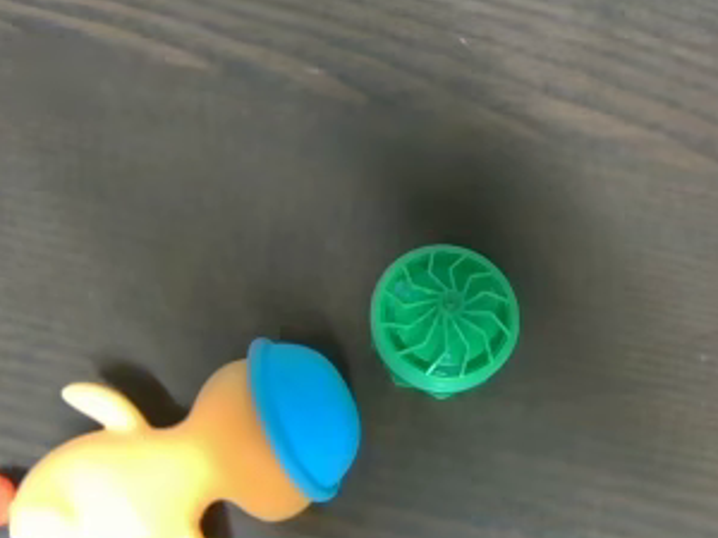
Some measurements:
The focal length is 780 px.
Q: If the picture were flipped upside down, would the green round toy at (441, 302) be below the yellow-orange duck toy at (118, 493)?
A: yes
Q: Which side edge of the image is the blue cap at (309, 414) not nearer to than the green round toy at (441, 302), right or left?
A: right
